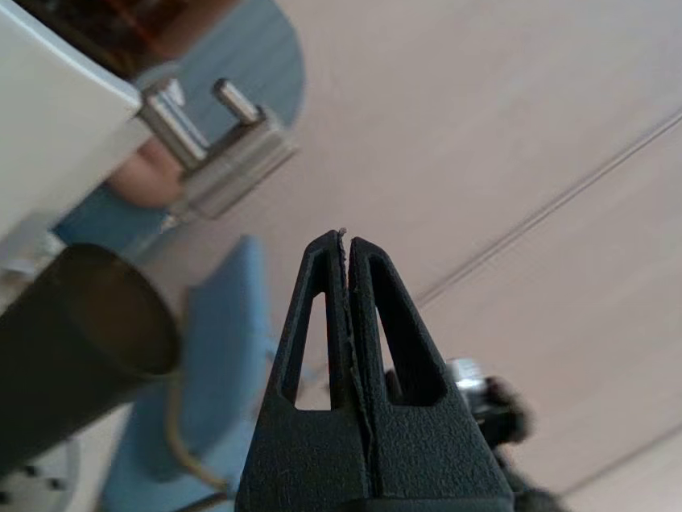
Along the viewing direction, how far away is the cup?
8.6 inches
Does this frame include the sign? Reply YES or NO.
NO
